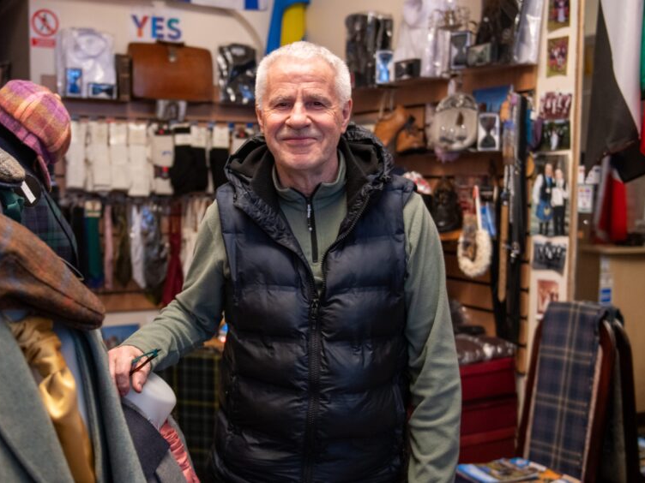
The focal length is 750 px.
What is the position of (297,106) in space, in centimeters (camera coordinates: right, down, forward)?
(-6, -32, 174)

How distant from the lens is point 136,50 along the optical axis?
554 centimetres

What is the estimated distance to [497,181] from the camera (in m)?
4.10

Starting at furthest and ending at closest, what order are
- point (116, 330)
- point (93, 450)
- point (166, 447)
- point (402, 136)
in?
point (116, 330) > point (402, 136) > point (166, 447) > point (93, 450)

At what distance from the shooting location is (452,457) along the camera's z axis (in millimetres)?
1802

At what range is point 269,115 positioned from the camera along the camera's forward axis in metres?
1.78

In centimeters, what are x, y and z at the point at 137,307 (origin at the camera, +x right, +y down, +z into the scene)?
(-144, 52, 580)

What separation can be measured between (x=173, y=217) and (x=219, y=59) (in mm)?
1330

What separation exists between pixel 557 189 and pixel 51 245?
241 cm

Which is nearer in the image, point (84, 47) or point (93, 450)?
point (93, 450)

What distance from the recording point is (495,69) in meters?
4.16

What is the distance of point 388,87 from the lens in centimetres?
504

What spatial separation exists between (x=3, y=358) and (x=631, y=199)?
4013 mm

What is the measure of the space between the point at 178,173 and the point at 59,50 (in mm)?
1220

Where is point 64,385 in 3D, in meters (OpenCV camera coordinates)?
(-0.35, 0.19, 1.00)

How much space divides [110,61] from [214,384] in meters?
3.00

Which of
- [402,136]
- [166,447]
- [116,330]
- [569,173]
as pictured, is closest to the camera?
[166,447]

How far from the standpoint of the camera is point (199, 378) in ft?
11.6

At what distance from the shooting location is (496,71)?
4.16 m

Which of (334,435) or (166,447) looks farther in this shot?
(334,435)

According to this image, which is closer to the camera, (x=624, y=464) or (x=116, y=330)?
(x=624, y=464)

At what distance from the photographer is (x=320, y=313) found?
5.70ft

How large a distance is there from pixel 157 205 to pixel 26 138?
2.88 meters
